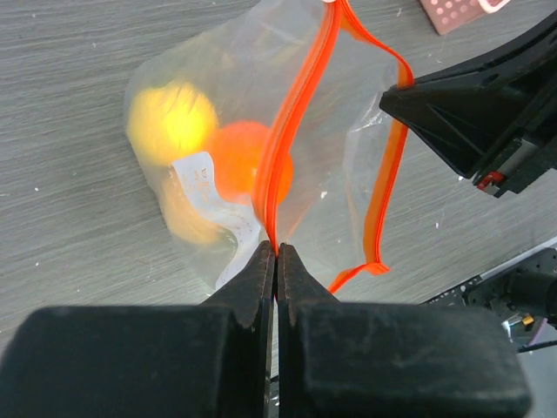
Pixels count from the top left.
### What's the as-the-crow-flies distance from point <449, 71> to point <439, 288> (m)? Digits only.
0.368

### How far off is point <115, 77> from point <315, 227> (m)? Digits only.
0.269

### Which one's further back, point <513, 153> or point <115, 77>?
point <115, 77>

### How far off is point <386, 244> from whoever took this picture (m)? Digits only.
0.459

